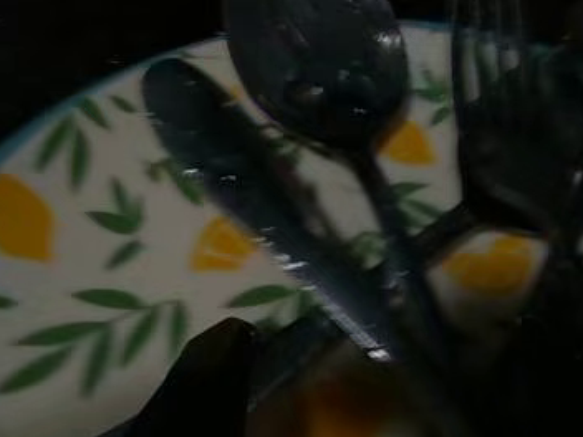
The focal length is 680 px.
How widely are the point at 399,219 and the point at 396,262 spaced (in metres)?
0.02

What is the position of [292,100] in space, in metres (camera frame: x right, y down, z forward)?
(0.000, -0.027, 0.155)

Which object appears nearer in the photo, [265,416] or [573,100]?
[265,416]

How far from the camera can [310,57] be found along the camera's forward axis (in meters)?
0.16

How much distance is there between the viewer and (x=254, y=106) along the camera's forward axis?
159 millimetres

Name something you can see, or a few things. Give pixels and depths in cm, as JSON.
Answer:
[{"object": "lemon-print plate", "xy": [7, 303], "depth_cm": 12.5}]

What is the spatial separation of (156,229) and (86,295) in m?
0.02

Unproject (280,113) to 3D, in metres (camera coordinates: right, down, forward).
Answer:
(-0.002, -0.024, 0.156)

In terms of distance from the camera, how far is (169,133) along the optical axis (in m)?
0.14

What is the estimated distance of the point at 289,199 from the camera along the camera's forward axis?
13.4cm

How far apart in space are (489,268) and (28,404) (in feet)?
0.30

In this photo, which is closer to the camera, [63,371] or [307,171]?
[63,371]

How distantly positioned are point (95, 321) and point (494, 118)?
0.10 m

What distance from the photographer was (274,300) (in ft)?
0.43

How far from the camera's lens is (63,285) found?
12.9 cm

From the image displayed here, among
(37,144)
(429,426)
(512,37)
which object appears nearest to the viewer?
(429,426)

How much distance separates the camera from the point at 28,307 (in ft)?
0.41

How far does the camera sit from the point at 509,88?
0.16 meters
